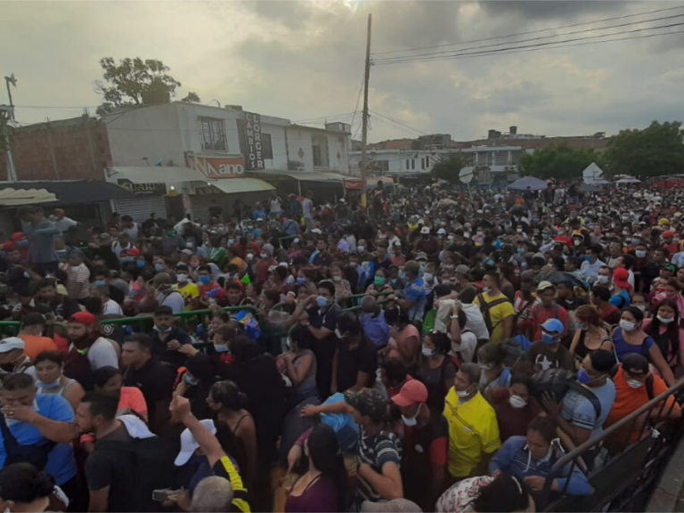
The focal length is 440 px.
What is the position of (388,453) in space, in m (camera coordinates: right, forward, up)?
(0.30, 2.77, -1.25)

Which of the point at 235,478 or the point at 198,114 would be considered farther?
the point at 198,114

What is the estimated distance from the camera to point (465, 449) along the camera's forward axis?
316 centimetres

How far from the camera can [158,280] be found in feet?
21.5

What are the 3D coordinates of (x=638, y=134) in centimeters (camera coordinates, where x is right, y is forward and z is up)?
(3185, 4507, 1316)

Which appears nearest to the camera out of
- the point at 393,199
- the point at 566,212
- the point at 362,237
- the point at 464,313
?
the point at 464,313

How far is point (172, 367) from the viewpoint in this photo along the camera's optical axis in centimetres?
413

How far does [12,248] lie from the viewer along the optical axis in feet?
28.9

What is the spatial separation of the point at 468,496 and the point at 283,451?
57.3 inches

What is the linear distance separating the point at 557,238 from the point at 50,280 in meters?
9.47

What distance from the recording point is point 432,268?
22.7 ft

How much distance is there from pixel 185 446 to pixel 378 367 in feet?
6.48

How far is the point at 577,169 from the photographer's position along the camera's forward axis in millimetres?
43766

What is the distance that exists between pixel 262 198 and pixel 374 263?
1722 centimetres

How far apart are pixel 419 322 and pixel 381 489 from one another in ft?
10.7

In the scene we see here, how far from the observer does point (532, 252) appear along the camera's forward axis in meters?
9.18

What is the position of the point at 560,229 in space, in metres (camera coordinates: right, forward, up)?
(6.64, 12.88, 0.82)

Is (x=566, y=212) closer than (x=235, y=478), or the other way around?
(x=235, y=478)

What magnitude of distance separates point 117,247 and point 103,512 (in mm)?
7767

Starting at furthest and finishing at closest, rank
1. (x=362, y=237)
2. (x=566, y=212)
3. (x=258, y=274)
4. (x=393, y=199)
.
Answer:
(x=393, y=199) > (x=566, y=212) > (x=362, y=237) > (x=258, y=274)

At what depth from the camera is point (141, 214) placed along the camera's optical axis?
62.1 ft

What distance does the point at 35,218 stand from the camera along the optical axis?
27.6 ft
